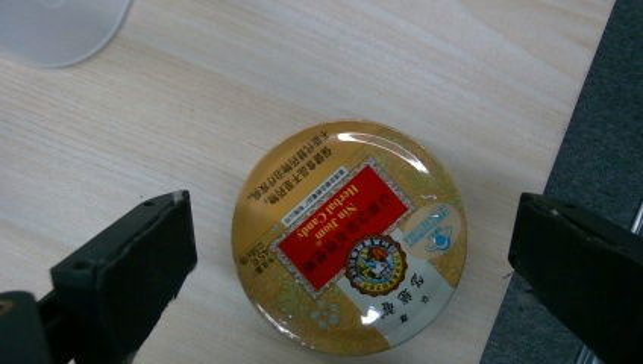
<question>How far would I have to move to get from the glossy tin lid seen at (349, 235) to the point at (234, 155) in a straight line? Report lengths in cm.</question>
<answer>Roughly 5.4 centimeters</answer>
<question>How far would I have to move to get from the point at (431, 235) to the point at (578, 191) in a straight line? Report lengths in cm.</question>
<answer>Roughly 83.4 centimeters</answer>
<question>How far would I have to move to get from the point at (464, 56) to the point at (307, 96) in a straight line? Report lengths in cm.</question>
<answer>Roughly 6.1 centimeters</answer>
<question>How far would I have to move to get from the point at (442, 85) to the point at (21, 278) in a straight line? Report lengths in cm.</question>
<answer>Roughly 17.2 centimeters</answer>
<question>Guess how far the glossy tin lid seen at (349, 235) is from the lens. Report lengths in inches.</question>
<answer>Roughly 3.8 inches</answer>
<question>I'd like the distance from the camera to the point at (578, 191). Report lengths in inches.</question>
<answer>Roughly 28.7 inches</answer>
